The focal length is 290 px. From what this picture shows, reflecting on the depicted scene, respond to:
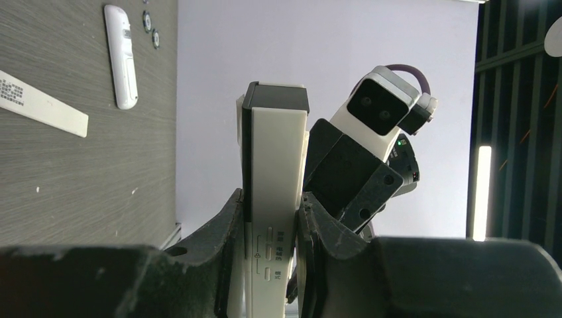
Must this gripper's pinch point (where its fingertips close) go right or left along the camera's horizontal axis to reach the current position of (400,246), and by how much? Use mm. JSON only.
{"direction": "right", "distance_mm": 18}

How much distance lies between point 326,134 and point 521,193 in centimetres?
249.2

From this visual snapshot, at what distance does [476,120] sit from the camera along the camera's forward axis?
235.8 centimetres

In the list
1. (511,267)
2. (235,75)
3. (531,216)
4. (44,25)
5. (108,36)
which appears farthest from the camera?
(531,216)

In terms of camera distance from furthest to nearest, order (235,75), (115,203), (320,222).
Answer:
(235,75)
(115,203)
(320,222)

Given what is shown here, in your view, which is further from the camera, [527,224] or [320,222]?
[527,224]

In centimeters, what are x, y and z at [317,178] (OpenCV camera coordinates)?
(2.9, 1.5, 22.3)

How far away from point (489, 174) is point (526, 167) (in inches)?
10.87

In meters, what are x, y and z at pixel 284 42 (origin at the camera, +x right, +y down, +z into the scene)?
(0.011, -0.345, 0.844)

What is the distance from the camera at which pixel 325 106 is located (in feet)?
2.849

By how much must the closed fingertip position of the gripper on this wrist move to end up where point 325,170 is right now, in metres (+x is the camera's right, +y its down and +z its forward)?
(0.037, -0.010, 0.074)

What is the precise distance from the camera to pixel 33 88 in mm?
260

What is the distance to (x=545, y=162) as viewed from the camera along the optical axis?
186.9 cm

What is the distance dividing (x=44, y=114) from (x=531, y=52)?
2.568 metres

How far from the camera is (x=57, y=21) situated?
0.976 feet

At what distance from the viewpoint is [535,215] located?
1915 mm

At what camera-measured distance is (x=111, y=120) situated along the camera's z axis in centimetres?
41.4

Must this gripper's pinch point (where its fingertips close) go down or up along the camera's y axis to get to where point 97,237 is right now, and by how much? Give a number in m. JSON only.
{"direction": "down", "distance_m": 0.087}

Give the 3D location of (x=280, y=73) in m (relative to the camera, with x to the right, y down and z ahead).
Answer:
(-0.003, -0.254, 0.847)

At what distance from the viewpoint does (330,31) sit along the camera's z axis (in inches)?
33.63

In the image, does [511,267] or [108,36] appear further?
[108,36]

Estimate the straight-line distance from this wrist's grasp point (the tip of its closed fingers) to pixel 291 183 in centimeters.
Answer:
4.1

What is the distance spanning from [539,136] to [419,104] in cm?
227.2

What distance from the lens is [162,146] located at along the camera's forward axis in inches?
26.12

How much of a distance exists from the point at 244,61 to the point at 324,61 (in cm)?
23.7

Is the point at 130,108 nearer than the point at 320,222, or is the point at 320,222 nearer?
the point at 320,222

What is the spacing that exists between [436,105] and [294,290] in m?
0.174
